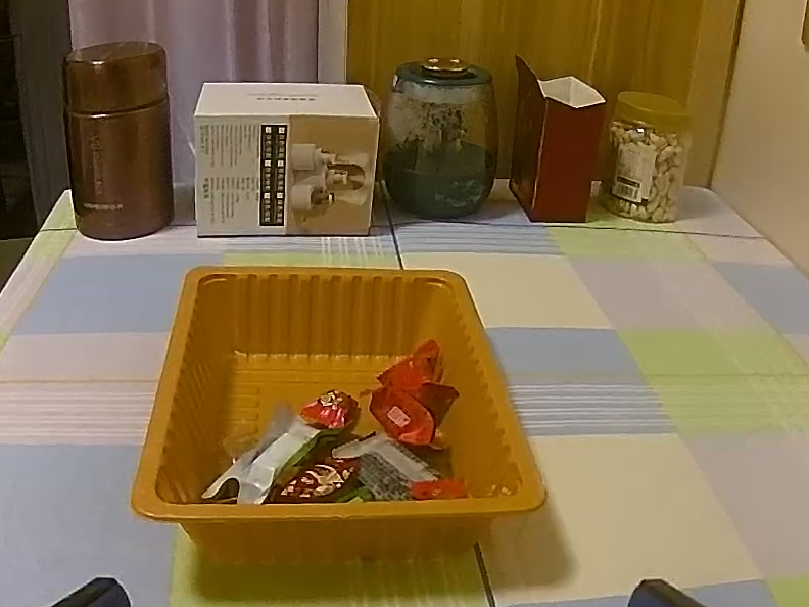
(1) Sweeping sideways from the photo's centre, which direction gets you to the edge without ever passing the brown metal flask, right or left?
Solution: right
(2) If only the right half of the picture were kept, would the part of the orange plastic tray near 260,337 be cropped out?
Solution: yes
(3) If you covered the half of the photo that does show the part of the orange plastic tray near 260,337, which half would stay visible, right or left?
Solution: right
